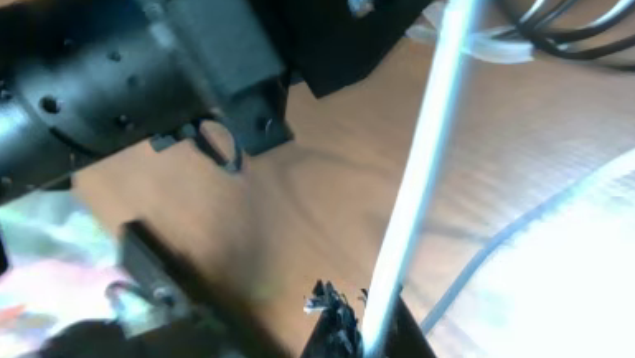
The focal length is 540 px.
The surface at (x=277, y=70) and the surface at (x=304, y=231) are 32.0 centimeters apart.
The distance between the lens and the surface at (x=604, y=177) is 26.0 centimeters.
The surface at (x=413, y=40) has a depth from the camera of 33.4 centimeters.
The surface at (x=268, y=240) appears at a camera distance of 47.6 centimeters.
The surface at (x=386, y=111) is more remote from the camera than the surface at (x=277, y=70) by 23.3 centimeters.
From where the picture was taken, the surface at (x=263, y=48) is about 12.2 centimeters away.
From the viewpoint of this photo, the surface at (x=304, y=231) is 43.8 centimeters away.
